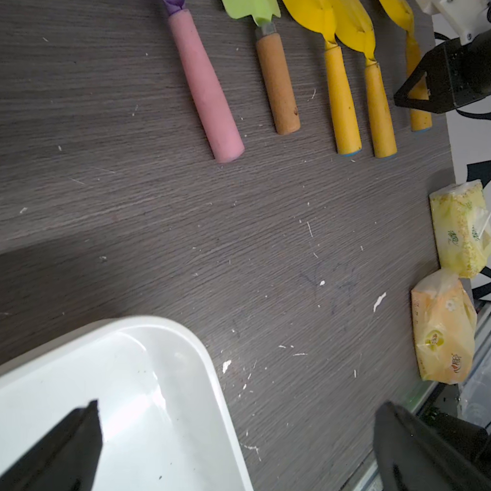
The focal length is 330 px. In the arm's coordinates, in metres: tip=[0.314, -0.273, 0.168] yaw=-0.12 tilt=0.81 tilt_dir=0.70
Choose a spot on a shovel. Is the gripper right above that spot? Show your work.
Shovel: at (354, 24)
Going straight down, the gripper lands at: (99, 345)
Error right in the picture ≈ 0.257 m
Error up in the picture ≈ 0.305 m
Picture right, in the arm's axes = (cos(yaw), sin(yaw)) = (cos(-0.12), sin(-0.12)) = (0.993, -0.120)
Picture up, in the arm's axes = (-sin(yaw), cos(yaw)) = (0.120, 0.993)
Move = error right × picture right + error up × picture up = 0.257 × (0.993, -0.120) + 0.305 × (0.120, 0.993) = (0.292, 0.272) m
Goal = tip + move = (0.314, -0.273) + (0.292, 0.272) = (0.606, -0.001) m
Distance to move = √(0.292² + 0.272²) = 0.399 m
Lined up (within 0.02 m)? 0.399 ≥ 0.02, so no
